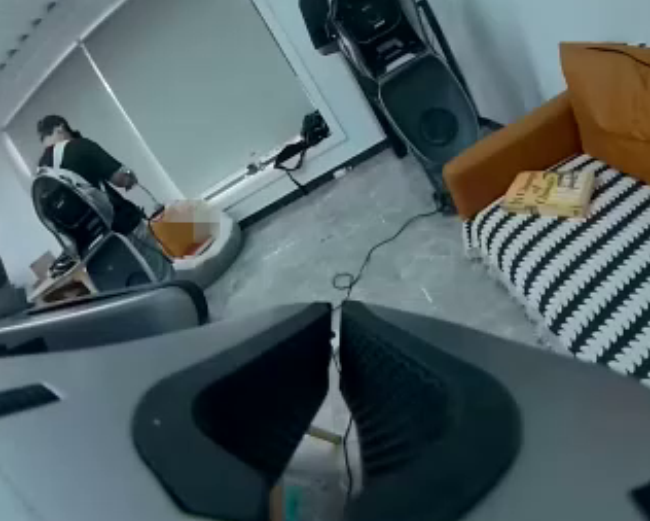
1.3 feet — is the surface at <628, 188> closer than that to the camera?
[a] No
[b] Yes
a
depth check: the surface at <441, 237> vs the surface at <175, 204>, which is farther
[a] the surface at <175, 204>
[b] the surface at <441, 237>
a
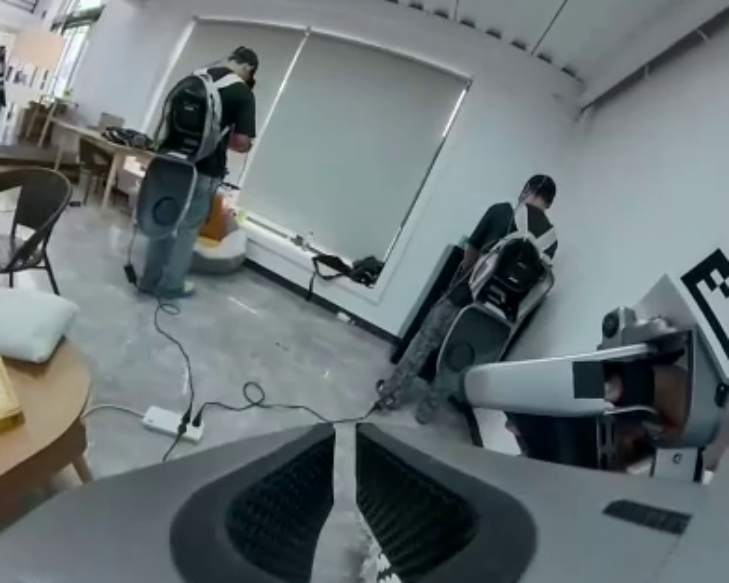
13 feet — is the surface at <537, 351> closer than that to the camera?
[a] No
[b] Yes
b
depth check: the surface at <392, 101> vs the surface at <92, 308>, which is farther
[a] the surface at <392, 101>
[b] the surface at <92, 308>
a
